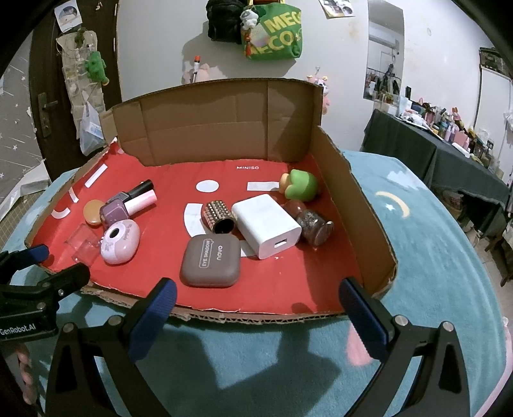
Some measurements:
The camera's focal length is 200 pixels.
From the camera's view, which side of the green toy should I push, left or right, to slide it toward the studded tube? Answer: Right.
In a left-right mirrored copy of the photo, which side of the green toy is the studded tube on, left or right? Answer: Right.
